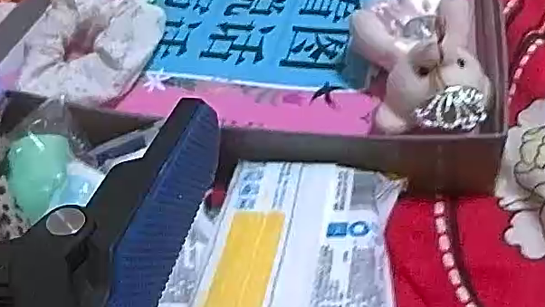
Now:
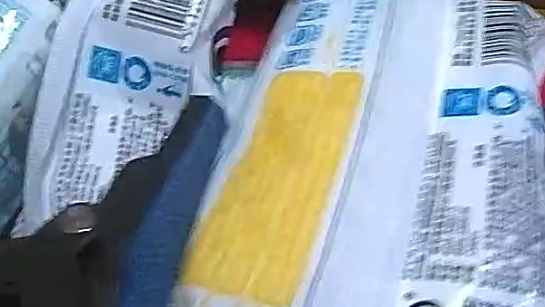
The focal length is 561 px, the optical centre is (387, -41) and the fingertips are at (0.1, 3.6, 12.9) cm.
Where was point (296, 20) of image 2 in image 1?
[243, 179]
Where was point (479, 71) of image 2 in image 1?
[347, 213]
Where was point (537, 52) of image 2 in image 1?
[383, 201]
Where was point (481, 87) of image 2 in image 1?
[348, 222]
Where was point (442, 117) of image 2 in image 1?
[327, 237]
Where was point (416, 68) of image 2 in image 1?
[313, 211]
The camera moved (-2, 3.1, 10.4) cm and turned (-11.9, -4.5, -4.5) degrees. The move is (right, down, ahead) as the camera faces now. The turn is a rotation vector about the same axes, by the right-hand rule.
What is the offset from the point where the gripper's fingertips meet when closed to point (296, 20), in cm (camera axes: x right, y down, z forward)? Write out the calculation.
Match in image 1: (243, 179)
Lens distortion: too large to triangulate
Depth by eye ≈ 13.5 cm
Right of the camera = (x - centre x) * depth / focal length = (296 - 387) * 13.5 / 561 = -2.2 cm
Down from the camera = (y - centre y) * depth / focal length = (20 - (-41)) * 13.5 / 561 = 1.5 cm
From the fingertips = (right, down, depth) - fingertips = (-2.2, 1.5, 13.5) - (0.1, 3.6, 12.9) = (-2.3, -2.1, 0.6) cm
Would closing now pinch that exact spot? no
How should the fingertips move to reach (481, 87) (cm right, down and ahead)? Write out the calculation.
Match in image 1: (348, 222)
Lens distortion: noticeable, but triangulation still works here
With the camera's turn undone = (348, 222) rotated by (11.9, 4.5, 4.5) degrees = (379, 88)
Disparity in x = 379 - 481 = -102 px
Pixels from centre = 379 - 387 = -8 px
Depth = (focal length * move right - pixels from centre * move ahead) / disparity = (561 * (-2) - (-8) * 10.4) / (-102) = (-1122 - (-83.2)) / (-102) = -1038.8 / (-102) = 10.2 cm
Right of the camera = (x - centre x) * depth / focal length = (481 - 387) * 10.2 / 561 = 1.7 cm
Down from the camera = (y - centre y) * depth / focal length = (87 - (-41)) * 10.2 / 561 = 2.3 cm
From the fingertips = (right, down, depth) - fingertips = (1.7, 2.3, 10.2) - (0.1, 3.6, 12.9) = (1.6, -1.3, -2.7) cm
Would closing now pinch that exact spot? no
